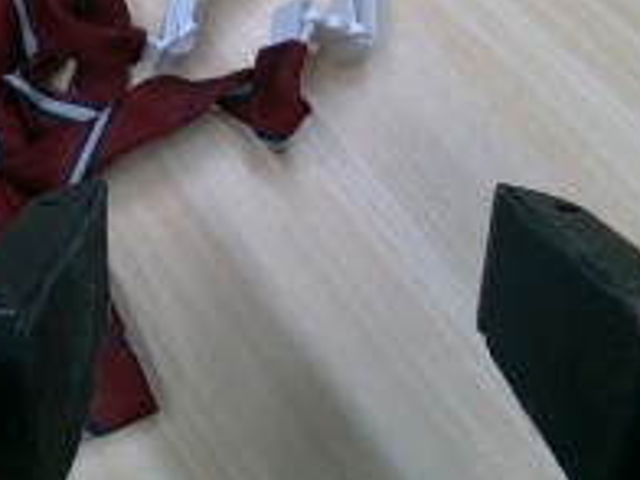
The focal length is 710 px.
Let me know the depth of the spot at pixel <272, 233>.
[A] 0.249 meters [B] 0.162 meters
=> B
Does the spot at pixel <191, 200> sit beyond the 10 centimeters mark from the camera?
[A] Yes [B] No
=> A
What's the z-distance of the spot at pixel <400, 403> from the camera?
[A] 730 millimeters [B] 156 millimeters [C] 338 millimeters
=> B
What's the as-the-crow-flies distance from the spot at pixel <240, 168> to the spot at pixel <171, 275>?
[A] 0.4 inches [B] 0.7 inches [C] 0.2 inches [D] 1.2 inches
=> D
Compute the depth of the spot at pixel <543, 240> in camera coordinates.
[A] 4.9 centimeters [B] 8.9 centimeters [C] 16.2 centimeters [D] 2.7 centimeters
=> B
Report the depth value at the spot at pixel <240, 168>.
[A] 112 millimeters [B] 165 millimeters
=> B
